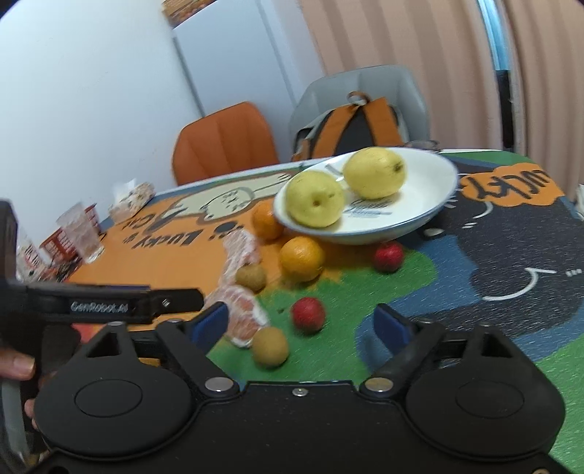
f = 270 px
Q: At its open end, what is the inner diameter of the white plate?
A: 19.0 centimetres.
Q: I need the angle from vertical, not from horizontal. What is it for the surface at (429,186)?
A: 51°.
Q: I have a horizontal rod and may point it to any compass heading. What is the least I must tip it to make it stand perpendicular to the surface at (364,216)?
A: 89°.
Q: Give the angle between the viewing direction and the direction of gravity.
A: 59°.
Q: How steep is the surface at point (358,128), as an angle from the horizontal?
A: 35°.
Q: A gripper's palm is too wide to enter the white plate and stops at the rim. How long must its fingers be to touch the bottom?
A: 3.4 centimetres.
